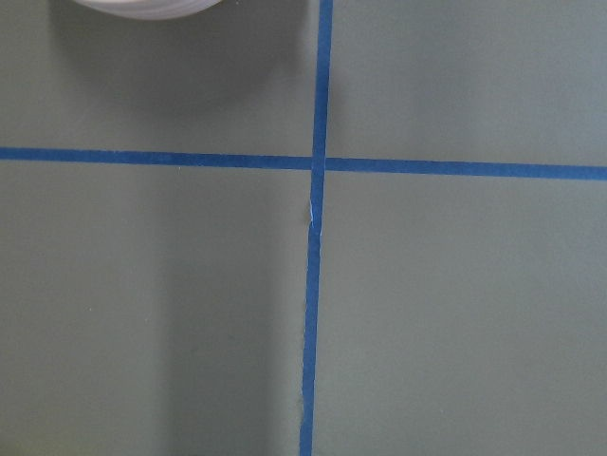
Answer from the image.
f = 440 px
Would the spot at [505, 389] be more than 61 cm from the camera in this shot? no
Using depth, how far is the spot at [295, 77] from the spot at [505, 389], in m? approximately 0.289 m
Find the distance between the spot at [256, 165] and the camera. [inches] approximately 13.4 in
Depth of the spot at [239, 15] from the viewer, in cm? approximately 33.6 cm
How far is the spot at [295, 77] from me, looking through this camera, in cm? approximately 33.6 cm
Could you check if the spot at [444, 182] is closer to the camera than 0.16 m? no
